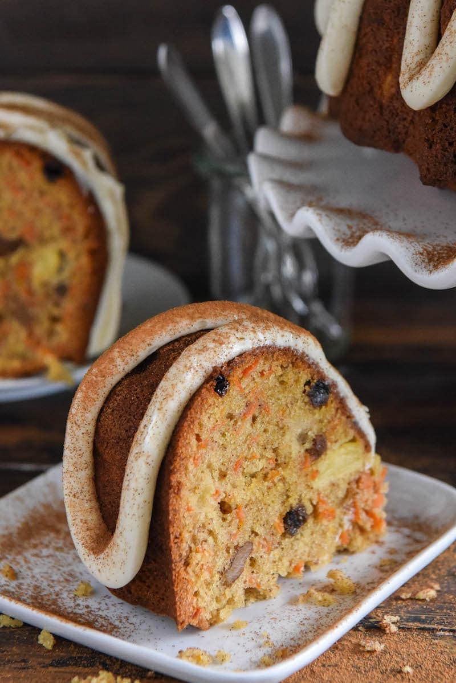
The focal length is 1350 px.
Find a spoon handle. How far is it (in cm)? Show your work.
Location: (192, 102)
Edges: (159, 45), (228, 158)
Size in the image = √((228 - 159)² + (158 - 45)²) = 132 px
Actual size ≈ 6.0 cm
Depth = focal length × actual size / size in the image = 1350 × 6.0 / 132 = 61.4 cm
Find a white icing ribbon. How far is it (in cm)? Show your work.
Location: (158, 433)
Edges: (71, 531), (268, 321)
Size in the image = √((268 - 71)² + (531 - 321)²) = 288 px
Actual size ≈ 8.8 cm
Depth = focal length × actual size / size in the image = 1350 × 8.8 / 288 = 41.3 cm
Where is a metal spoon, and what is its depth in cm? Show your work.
Location: (234, 73)
Edges: (223, 6), (247, 151)
Size in the image = √((247 - 223)² + (151 - 6)²) = 147 px
Actual size ≈ 6.6 cm
Depth = focal length × actual size / size in the image = 1350 × 6.6 / 147 = 60.6 cm
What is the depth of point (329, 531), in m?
0.455
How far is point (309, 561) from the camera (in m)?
0.449
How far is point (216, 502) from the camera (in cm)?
41.9
